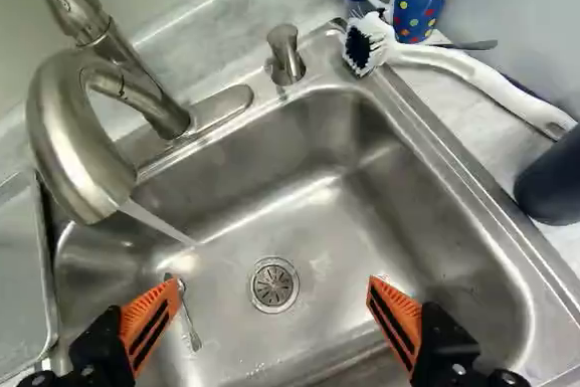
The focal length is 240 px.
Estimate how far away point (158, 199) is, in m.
0.418
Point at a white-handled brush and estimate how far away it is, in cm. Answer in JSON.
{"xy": [372, 46], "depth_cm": 29.3}
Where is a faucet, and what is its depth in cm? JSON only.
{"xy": [288, 67], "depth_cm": 35.0}
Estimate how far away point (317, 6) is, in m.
0.376
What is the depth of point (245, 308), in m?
0.506
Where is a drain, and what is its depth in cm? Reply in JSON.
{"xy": [275, 280], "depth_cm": 50.9}
